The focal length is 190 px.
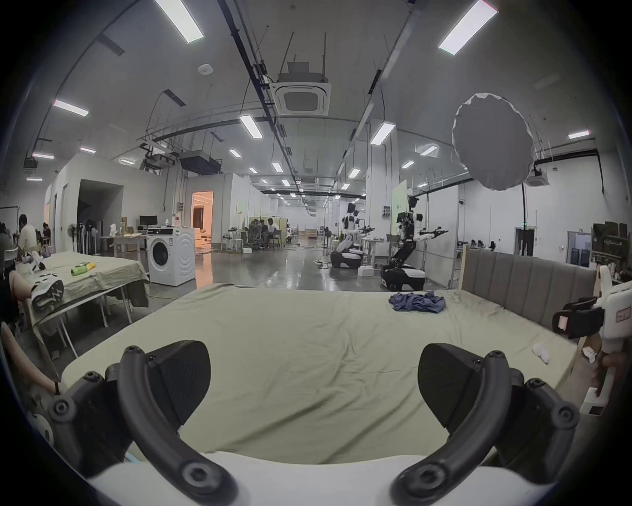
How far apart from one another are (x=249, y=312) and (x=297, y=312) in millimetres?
222

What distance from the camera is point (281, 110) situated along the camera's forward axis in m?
2.957

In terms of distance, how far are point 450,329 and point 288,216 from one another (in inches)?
298.10

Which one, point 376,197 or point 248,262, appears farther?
point 376,197

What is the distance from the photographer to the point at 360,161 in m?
7.010

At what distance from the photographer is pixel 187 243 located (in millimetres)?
2394

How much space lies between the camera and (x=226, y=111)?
4.650 metres

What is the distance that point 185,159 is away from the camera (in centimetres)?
490.2

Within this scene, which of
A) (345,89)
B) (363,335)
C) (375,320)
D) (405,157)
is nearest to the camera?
(363,335)

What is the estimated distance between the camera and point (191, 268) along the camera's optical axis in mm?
2531

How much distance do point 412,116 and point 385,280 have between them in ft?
19.222

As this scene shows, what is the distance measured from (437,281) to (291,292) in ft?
9.918

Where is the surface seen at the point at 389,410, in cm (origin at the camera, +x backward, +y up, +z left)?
(-30.0, -35.0, -16.5)

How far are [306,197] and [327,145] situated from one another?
97.90 inches

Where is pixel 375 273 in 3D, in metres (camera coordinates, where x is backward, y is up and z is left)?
(-3.772, -0.418, -1.235)

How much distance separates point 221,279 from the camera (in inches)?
116.00

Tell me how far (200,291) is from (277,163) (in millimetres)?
7395

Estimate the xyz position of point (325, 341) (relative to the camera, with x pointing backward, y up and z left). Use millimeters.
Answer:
(-608, -306, -32)

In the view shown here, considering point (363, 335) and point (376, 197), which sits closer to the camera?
point (363, 335)

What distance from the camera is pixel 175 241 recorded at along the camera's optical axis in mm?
2112

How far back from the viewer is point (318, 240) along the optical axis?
757.6 cm

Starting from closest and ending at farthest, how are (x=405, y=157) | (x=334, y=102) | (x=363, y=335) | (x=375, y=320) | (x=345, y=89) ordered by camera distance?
(x=363, y=335), (x=375, y=320), (x=345, y=89), (x=334, y=102), (x=405, y=157)

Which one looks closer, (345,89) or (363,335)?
(363,335)
